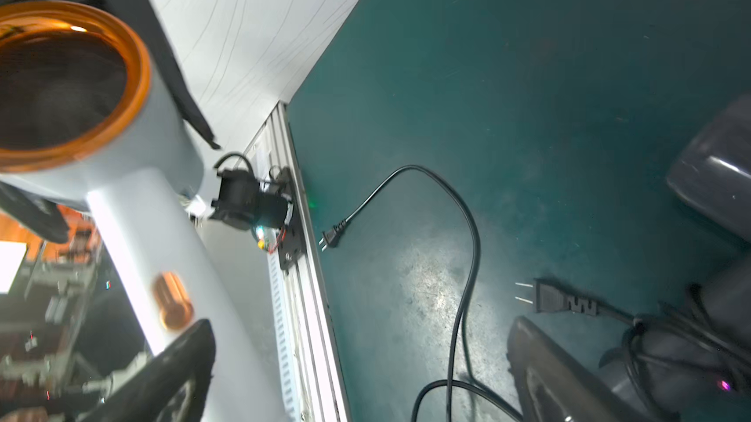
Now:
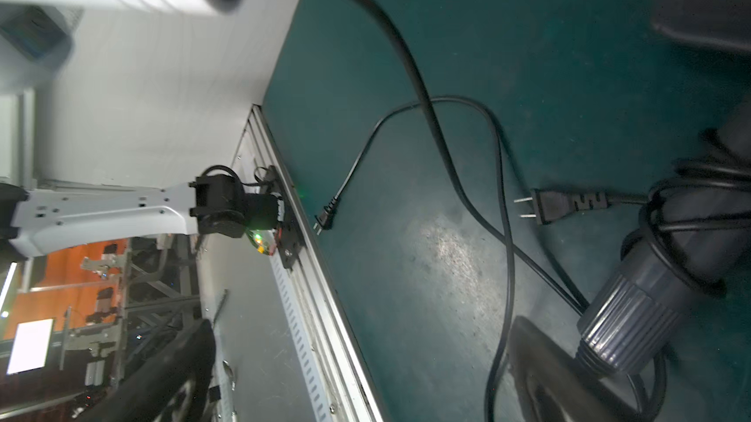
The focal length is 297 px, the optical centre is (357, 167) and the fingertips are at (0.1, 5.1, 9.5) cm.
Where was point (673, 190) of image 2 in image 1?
[654, 326]
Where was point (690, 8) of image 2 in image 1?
[701, 182]
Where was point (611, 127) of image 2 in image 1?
[613, 247]
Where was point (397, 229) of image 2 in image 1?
[400, 270]
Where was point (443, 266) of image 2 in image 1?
[437, 317]
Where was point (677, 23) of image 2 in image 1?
[688, 189]
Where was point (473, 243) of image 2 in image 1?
[469, 306]
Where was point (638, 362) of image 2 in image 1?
out of view
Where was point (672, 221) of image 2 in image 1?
[649, 354]
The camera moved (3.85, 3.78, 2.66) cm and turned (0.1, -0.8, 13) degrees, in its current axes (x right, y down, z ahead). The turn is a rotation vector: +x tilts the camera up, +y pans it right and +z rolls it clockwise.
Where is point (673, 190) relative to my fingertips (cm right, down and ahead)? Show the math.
In image 1: (654, 326)
Lens distortion: small, but non-square pixels can throw off triangulation
Depth ≈ 16.0 cm
Right of the camera = (x - centre x) * depth / focal length = (673 - 357) * 16.0 / 297 = 17.0 cm
Down from the camera = (y - centre y) * depth / focal length = (190 - 167) * 16.0 / 297 = 1.2 cm
From the fingertips = (right, down, depth) - fingertips = (17.0, 1.2, 16.0) - (0.1, 5.1, 9.5) = (16.9, -3.9, 6.5) cm
Would the fingertips close on that exact spot? no
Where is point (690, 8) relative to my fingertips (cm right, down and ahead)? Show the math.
In image 1: (701, 182)
Lens distortion: small, but non-square pixels can throw off triangulation
Depth ≈ 14.9 cm
Right of the camera ≈ 16.8 cm
Down from the camera ≈ -7.5 cm
From the fingertips = (right, down, depth) - fingertips = (16.8, -7.5, 14.9) - (0.1, 5.1, 9.5) = (16.7, -12.6, 5.4) cm
Would the fingertips close on that exact spot? no
